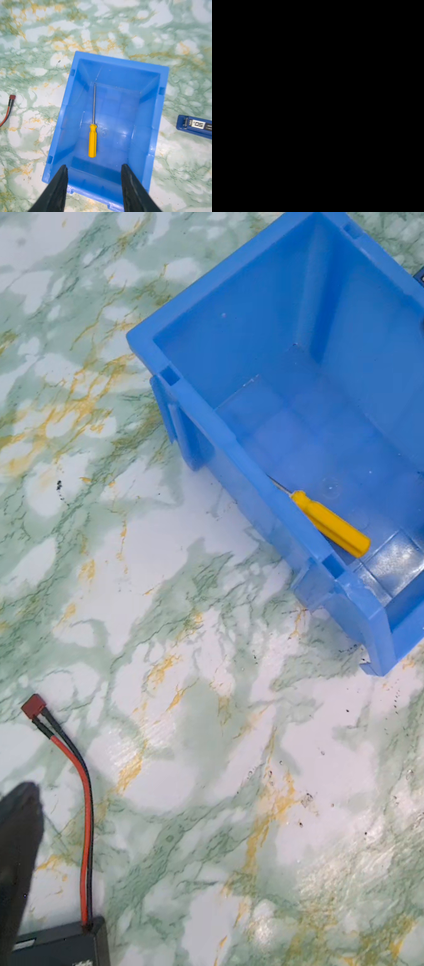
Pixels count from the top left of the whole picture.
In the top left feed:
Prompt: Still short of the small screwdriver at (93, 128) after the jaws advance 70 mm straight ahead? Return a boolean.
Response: True

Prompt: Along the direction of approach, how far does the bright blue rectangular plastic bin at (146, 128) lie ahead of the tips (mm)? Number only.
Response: 92

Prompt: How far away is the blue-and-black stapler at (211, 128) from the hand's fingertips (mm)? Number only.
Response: 261

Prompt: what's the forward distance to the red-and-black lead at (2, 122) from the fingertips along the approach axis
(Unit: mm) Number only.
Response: 201

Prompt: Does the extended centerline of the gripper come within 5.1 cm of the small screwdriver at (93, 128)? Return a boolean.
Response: False

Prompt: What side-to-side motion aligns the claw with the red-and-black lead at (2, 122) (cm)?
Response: 23.0 to the left

